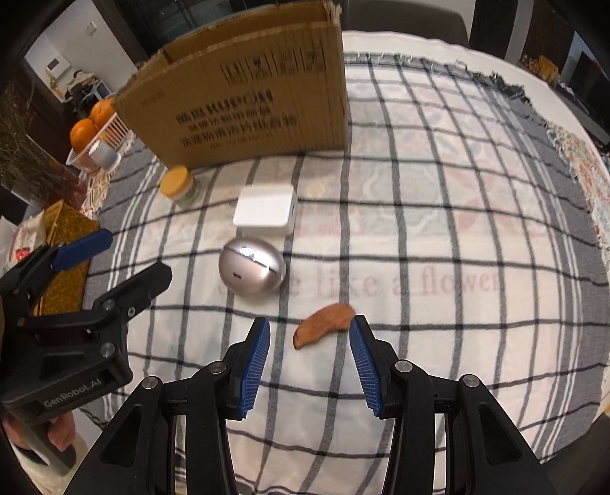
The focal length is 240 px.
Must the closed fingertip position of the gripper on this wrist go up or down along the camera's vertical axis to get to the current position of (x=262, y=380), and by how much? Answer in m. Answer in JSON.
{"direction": "down", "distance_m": 0.065}

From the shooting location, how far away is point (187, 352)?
0.652 ft

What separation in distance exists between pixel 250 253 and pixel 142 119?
19.1 centimetres

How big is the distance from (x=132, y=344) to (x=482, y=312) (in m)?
0.375

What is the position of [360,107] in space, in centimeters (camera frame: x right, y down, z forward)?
(6.9, -20.5, 25.7)

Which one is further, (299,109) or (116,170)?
(116,170)

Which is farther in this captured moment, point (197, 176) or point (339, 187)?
point (197, 176)

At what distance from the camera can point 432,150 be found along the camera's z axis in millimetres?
223

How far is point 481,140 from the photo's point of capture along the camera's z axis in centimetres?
21.8

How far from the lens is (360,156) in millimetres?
232

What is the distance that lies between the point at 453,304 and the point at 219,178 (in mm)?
283

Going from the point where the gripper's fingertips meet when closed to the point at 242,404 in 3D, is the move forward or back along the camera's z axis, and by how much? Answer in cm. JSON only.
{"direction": "back", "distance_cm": 6.4}

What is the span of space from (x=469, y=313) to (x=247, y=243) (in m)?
0.205

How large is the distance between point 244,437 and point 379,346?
0.174m

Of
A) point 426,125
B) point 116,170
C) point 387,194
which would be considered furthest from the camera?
point 116,170

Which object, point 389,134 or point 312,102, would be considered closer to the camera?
point 312,102

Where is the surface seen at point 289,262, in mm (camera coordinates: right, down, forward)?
(-17, 0, 209)

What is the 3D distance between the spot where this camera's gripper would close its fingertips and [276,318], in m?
0.074

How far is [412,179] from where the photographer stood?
21.5 cm

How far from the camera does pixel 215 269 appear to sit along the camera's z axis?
220 mm

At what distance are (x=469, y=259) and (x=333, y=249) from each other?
132 mm

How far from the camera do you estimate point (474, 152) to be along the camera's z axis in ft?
0.704

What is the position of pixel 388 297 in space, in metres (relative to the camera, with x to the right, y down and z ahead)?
(0.066, 0.030, 0.187)

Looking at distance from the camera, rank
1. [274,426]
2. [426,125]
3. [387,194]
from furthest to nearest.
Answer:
[426,125] > [387,194] > [274,426]

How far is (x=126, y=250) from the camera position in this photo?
0.252 m

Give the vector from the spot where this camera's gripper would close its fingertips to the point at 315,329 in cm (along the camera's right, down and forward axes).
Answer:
(0.4, 1.6, 4.9)

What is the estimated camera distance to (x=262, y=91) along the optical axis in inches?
6.24
